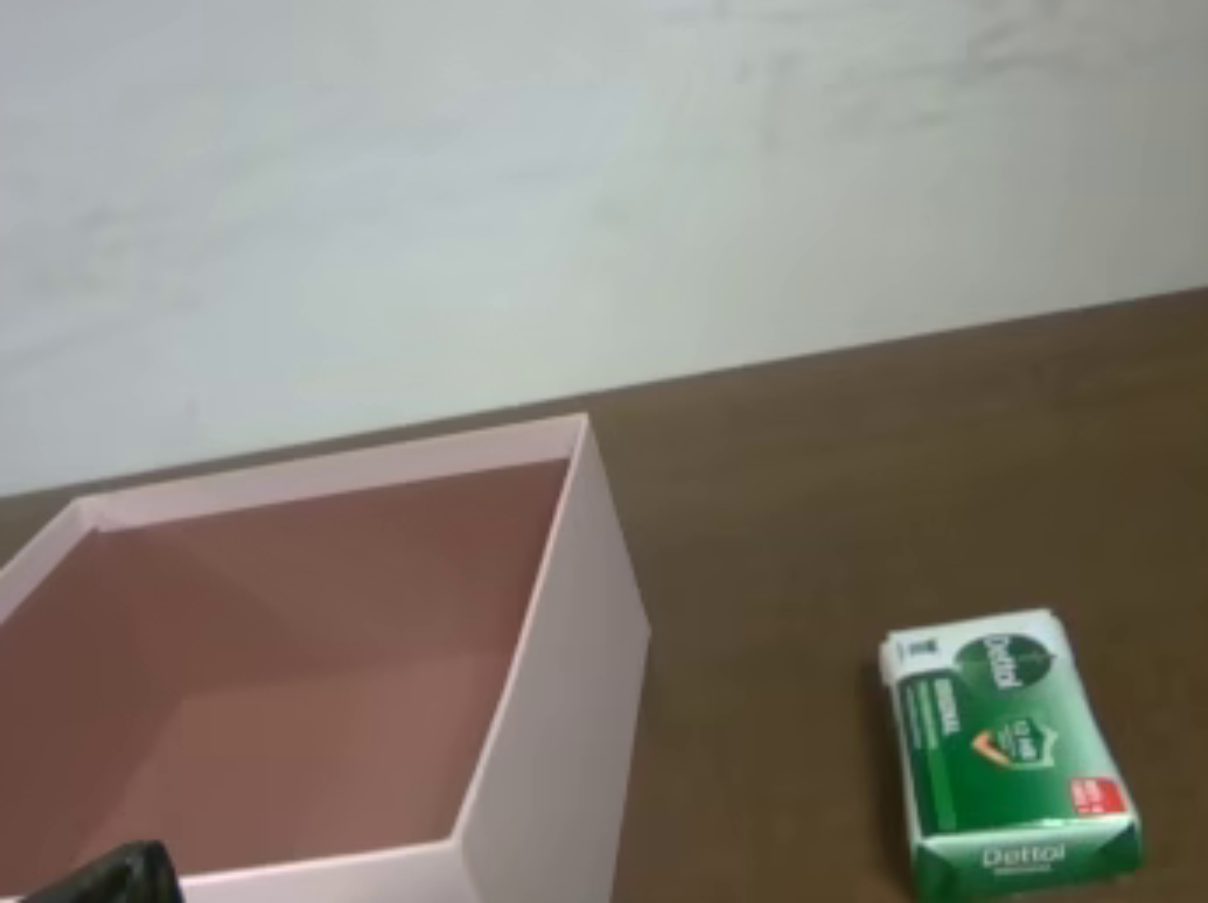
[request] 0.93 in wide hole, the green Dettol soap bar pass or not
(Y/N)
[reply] N
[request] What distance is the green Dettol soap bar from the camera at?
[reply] 11.4 in
